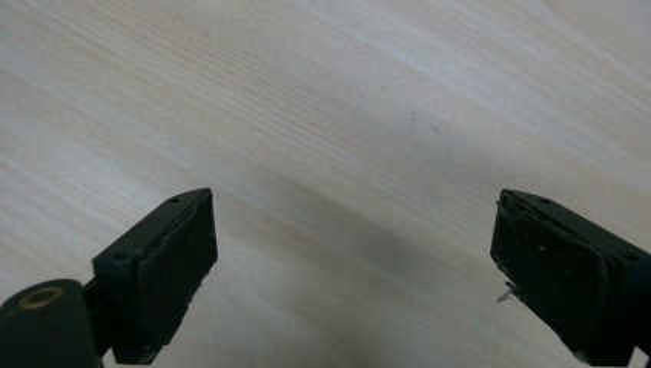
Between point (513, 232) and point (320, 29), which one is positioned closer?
point (513, 232)

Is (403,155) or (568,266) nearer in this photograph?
(568,266)

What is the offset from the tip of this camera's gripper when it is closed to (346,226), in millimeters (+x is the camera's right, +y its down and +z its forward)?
(0, 11, 24)

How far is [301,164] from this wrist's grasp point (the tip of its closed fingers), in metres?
0.034

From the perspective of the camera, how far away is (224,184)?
0.137 meters

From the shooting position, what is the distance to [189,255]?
79 millimetres

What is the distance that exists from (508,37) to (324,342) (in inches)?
5.81

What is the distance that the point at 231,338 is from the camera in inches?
5.28

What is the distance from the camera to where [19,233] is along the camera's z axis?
0.136 meters

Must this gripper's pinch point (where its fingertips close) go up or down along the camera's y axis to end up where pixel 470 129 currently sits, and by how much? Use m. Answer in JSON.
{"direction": "up", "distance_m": 0.029}

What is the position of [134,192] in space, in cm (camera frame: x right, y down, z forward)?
(-7.8, 0.4, 13.7)

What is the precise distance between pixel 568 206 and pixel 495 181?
3.2cm

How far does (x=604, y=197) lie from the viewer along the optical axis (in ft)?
0.446

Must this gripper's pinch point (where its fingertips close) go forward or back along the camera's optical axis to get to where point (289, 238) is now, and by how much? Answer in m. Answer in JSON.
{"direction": "forward", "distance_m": 0.023}

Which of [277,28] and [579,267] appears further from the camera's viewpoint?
[277,28]

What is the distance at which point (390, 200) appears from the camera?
0.447 ft

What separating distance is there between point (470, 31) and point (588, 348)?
12.2 cm

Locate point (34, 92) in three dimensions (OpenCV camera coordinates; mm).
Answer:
(-121, -38, 138)

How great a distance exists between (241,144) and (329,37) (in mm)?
58

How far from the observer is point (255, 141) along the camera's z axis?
5.41 inches

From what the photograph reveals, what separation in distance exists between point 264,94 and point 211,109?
2.3cm

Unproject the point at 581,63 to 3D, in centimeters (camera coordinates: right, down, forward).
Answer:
(10.7, -5.0, 13.8)

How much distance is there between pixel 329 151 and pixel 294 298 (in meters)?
0.061

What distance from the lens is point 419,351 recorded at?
13.4 centimetres

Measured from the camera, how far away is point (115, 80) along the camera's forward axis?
13.9 centimetres
